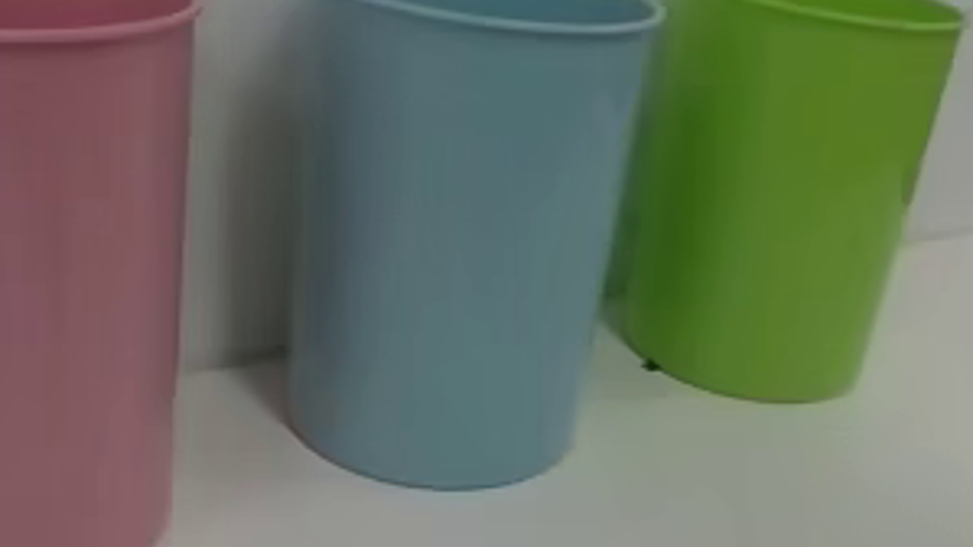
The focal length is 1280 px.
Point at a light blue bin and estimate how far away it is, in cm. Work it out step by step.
Location: (463, 167)
Opposite edges: (300, 205), (608, 239)
Size in pixels = sqrt((608 - 300)**2 + (239 - 205)**2) = 310 px
Real size ~ 14.2 cm
Depth = focal length * real size / size in pixels = 1280 * 14.2 / 310 = 58.6 cm
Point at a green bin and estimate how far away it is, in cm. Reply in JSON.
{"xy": [779, 154], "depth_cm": 68.1}
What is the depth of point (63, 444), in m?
0.469
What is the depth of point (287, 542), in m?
0.557
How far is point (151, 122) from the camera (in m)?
0.447
